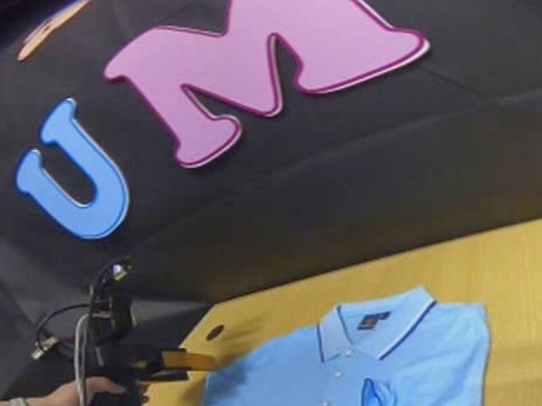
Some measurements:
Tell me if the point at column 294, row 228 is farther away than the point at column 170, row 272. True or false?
false
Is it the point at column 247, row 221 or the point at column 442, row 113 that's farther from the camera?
the point at column 247, row 221
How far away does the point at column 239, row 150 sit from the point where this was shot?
51.9 centimeters
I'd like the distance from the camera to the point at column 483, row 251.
44.6 centimeters
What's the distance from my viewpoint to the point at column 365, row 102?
41.7 centimeters
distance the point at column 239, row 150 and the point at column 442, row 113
26.6 centimeters
